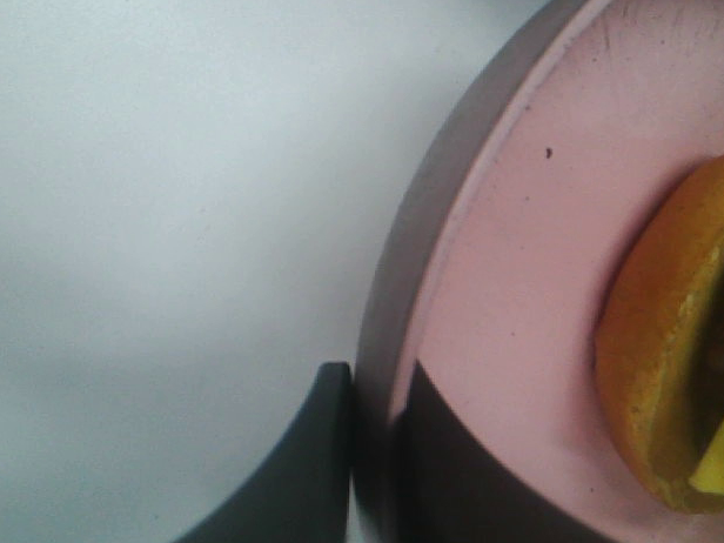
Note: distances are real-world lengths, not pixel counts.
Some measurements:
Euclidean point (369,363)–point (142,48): 0.132 m
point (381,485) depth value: 0.087 m
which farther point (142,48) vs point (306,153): Point (306,153)
